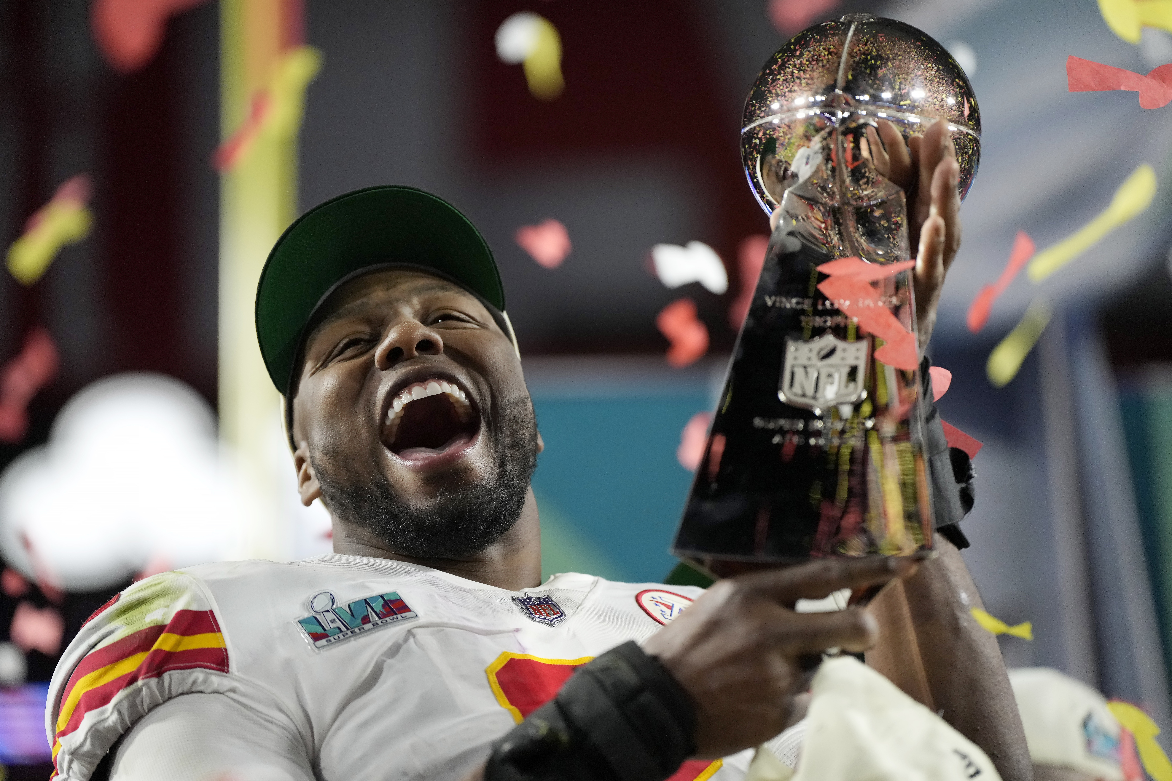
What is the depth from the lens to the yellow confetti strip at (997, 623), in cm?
442.0
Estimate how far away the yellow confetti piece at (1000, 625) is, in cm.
442.0
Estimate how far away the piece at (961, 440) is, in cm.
470.0
